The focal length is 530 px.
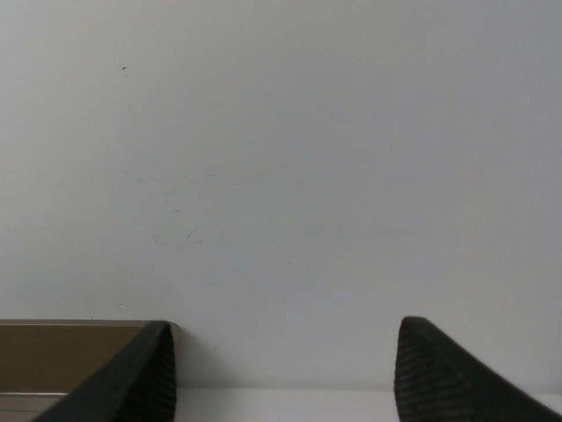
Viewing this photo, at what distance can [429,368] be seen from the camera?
0.312 ft

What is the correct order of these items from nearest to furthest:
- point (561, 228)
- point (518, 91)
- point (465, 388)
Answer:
point (465, 388) < point (518, 91) < point (561, 228)

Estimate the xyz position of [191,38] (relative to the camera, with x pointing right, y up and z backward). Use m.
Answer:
(-0.098, 0.187, -0.579)

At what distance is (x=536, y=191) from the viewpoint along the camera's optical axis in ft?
2.012

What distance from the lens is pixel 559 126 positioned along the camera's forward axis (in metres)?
0.591

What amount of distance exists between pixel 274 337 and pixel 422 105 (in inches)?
13.22

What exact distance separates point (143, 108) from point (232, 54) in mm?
119

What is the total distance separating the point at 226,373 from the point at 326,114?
1.176 ft

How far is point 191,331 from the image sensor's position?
0.683m

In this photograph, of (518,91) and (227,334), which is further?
(227,334)

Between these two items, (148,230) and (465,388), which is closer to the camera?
(465,388)

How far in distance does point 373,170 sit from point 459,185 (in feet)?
0.329

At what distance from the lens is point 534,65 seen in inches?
22.59

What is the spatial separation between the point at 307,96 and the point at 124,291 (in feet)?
1.096

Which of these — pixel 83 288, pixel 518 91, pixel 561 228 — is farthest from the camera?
pixel 83 288

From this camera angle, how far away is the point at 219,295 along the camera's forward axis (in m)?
0.668

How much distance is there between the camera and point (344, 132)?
60.3 centimetres

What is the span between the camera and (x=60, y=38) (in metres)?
0.586

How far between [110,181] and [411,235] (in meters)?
0.365

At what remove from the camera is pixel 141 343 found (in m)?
0.102

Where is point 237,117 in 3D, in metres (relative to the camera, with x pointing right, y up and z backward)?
(-0.049, 0.106, -0.604)

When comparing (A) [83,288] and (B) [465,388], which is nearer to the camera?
(B) [465,388]

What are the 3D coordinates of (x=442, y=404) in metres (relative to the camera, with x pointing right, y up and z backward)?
(0.027, -0.033, -0.090)
